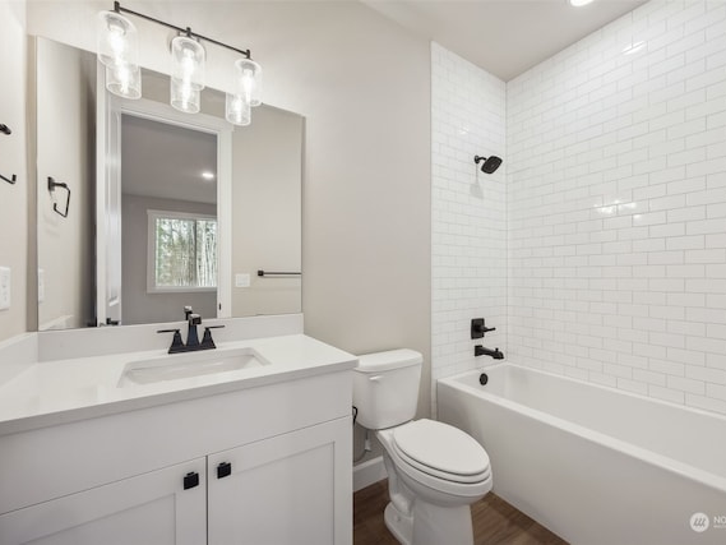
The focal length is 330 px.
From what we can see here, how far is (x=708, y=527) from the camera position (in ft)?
3.52

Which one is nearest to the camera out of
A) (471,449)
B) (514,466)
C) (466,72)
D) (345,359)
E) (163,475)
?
(163,475)

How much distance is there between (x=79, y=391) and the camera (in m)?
0.87

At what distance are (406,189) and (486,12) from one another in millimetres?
1116

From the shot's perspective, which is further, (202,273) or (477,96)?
(477,96)

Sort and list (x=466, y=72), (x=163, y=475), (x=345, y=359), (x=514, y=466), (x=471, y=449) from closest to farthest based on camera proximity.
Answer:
(x=163, y=475), (x=345, y=359), (x=471, y=449), (x=514, y=466), (x=466, y=72)

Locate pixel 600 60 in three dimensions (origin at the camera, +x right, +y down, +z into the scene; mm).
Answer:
(1504, -1338, 2014)

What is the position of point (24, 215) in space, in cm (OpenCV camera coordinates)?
(-111, -19, 113)

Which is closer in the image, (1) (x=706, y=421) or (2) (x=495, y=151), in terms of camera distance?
(1) (x=706, y=421)

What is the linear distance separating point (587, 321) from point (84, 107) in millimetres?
2757

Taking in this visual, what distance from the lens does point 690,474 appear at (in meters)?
1.12

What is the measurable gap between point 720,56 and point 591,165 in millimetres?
692

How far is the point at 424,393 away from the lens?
209cm

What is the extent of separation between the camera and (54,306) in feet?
3.88

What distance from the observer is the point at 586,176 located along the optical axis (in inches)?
81.6

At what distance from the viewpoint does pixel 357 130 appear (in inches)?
73.2

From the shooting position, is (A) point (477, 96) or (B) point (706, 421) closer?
(B) point (706, 421)

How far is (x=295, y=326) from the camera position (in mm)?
1638

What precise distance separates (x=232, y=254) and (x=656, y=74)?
97.2 inches

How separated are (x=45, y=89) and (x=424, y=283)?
74.0 inches

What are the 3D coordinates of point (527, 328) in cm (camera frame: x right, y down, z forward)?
(124, 42, 241)

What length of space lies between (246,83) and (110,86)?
490 millimetres

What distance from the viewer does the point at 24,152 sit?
1.13m
